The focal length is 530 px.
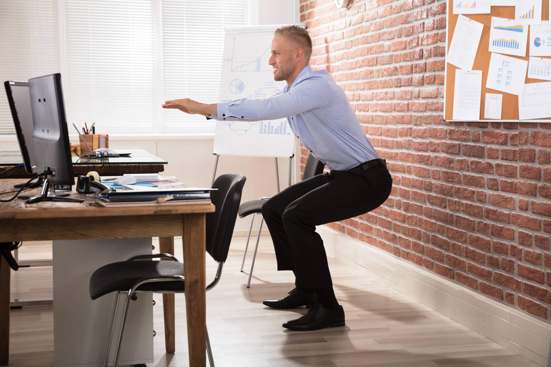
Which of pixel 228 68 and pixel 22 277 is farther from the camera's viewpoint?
pixel 228 68

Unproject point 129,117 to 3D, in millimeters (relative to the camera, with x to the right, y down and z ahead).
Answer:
(-1337, -601, 4871)

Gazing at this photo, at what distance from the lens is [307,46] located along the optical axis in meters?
2.83

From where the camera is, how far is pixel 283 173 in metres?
5.01

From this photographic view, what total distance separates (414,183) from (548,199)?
0.99 metres

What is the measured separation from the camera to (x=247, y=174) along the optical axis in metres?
4.95

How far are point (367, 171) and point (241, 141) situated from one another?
6.14 ft

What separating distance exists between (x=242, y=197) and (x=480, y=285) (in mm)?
2813

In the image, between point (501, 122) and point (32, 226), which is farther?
point (501, 122)

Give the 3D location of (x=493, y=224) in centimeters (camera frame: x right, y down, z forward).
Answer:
(100, 19, 245)

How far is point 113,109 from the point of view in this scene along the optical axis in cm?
481

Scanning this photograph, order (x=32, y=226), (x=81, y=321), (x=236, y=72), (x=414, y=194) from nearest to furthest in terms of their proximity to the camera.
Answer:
(x=32, y=226)
(x=81, y=321)
(x=414, y=194)
(x=236, y=72)

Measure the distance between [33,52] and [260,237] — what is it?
2.53 metres

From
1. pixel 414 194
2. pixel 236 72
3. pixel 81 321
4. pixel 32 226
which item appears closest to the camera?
pixel 32 226

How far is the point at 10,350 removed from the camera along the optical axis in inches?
92.2

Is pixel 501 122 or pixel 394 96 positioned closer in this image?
pixel 501 122

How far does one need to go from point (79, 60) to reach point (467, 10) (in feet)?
11.2

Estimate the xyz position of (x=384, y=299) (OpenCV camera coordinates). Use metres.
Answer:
(0.63, 0.67, 3.07)

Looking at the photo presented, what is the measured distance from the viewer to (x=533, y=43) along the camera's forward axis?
2.19m

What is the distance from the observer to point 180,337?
2512 millimetres

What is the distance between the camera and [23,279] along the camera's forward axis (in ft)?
11.5

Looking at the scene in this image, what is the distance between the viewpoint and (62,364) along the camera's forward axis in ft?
6.61

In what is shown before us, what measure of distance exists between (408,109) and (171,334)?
71.9 inches
